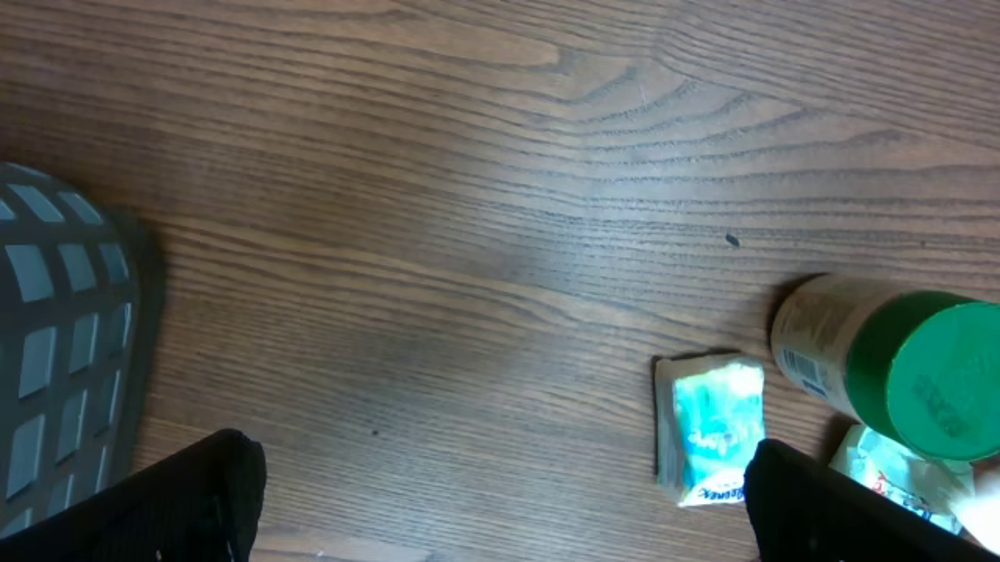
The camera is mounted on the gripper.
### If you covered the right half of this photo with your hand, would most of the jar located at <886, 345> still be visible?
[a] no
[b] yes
[a] no

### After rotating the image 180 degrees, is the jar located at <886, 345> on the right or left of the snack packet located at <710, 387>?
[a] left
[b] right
[a] left

